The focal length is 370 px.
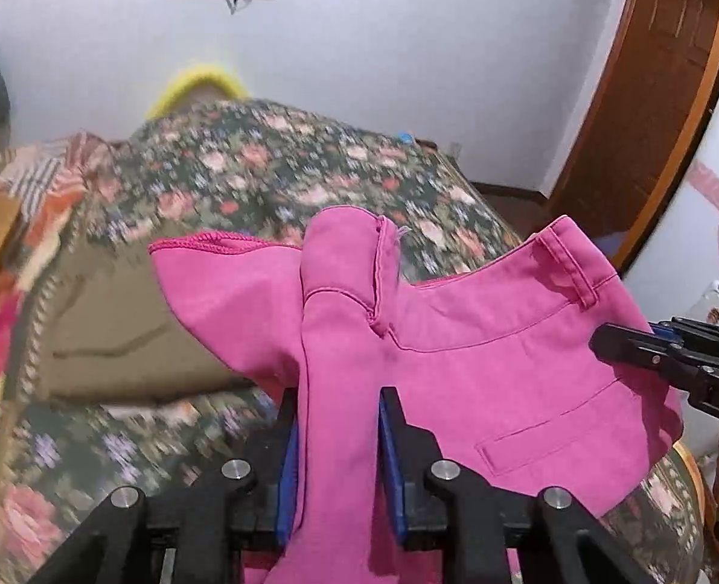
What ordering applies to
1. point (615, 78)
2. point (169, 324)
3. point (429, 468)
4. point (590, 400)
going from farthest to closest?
point (615, 78), point (169, 324), point (590, 400), point (429, 468)

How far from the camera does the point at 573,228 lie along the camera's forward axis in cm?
18.2

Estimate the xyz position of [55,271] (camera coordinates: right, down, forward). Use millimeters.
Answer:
(-400, -32, 367)

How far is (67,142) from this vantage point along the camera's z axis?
26.58 inches

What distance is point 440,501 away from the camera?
7.1cm

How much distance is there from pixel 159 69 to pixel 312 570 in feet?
5.185

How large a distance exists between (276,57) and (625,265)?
63.83 inches

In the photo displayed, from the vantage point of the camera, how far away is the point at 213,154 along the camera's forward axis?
575 millimetres

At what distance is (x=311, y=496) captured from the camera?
0.087m

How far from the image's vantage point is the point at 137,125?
1.209 metres

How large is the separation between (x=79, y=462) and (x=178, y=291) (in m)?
0.182

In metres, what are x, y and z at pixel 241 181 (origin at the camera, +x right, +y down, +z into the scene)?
(-0.187, -0.179, 0.555)

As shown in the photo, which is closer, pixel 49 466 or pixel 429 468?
pixel 429 468

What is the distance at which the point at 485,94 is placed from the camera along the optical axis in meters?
1.685

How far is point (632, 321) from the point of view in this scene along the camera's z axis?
0.546 ft

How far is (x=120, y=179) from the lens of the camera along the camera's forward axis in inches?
20.29

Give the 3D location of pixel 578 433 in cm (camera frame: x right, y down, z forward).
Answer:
(11.0, 6.9, 15.2)

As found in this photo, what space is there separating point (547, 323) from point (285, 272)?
137mm

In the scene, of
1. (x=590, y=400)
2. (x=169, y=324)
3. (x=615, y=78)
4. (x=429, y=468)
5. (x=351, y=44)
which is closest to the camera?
(x=429, y=468)

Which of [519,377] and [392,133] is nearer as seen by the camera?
[519,377]

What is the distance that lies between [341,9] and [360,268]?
61.10 inches

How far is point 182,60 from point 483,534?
1.582m

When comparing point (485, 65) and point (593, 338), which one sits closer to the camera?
point (593, 338)
